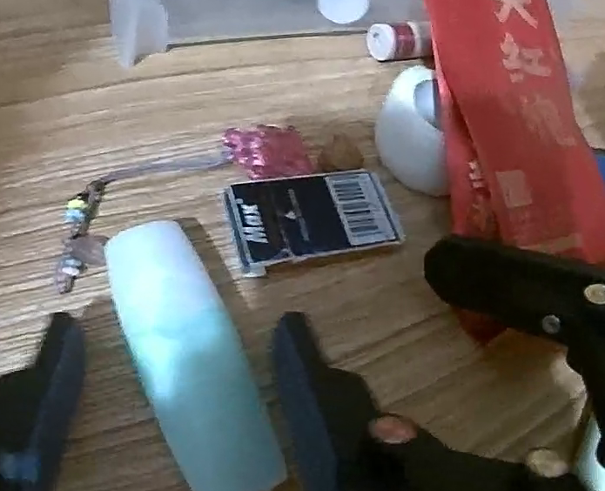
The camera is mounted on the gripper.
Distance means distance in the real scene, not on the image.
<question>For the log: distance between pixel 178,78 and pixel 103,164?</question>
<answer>4.7 centimeters</answer>
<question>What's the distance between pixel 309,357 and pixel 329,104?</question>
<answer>11.6 centimeters</answer>
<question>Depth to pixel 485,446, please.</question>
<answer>13.7 centimeters</answer>
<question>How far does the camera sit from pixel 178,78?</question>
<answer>18.0 centimeters</answer>
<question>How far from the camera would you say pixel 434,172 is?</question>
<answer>16.7 centimeters</answer>
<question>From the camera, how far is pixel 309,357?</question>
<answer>10.2 centimeters</answer>
